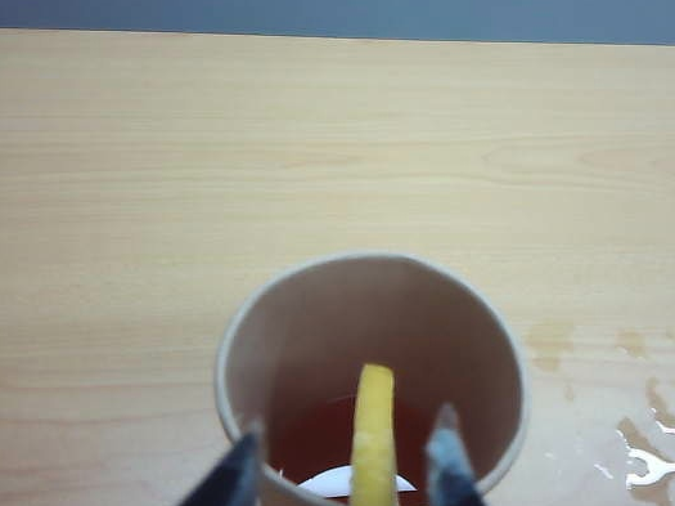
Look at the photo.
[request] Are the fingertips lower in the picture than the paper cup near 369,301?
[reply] yes
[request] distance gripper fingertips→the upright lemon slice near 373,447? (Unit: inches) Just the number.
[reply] 0.2
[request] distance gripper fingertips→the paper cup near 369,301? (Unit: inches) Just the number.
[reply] 3.2
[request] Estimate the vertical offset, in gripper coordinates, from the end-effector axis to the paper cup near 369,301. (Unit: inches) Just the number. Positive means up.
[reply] -1.0
